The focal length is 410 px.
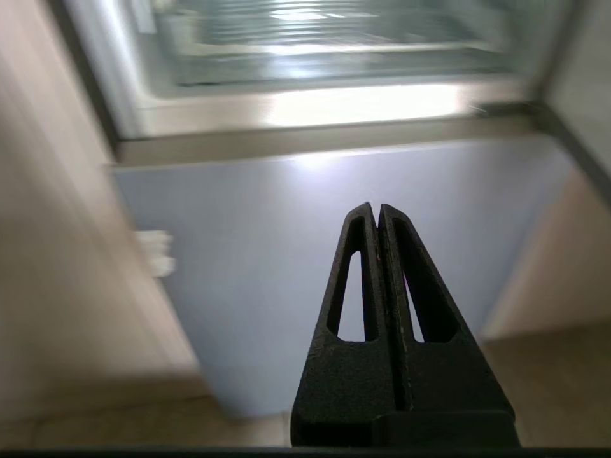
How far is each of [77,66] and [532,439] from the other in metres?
1.16

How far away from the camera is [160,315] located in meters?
0.85

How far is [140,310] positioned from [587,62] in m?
0.82

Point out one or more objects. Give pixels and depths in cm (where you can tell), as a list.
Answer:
- fridge drawer (340,44): 53.9 cm
- silver-blue door panel (327,254)

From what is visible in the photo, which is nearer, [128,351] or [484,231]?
[484,231]

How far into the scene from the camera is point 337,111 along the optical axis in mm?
549

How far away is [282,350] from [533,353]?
2.417 ft

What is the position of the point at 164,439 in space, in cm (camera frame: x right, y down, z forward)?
(-34.2, 51.2, 103.6)

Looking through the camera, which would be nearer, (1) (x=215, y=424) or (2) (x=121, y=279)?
(2) (x=121, y=279)

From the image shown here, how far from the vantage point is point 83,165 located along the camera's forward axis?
59.0cm

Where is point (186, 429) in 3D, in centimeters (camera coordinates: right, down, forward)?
(-29.3, 49.7, 105.0)

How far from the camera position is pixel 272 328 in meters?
0.77

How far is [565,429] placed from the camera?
96.8 cm

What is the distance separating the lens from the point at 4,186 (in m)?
0.60

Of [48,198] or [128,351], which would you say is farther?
[128,351]

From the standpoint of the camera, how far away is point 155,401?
1.11 m

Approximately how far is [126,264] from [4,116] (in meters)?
0.29

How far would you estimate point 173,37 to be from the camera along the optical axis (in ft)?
1.58
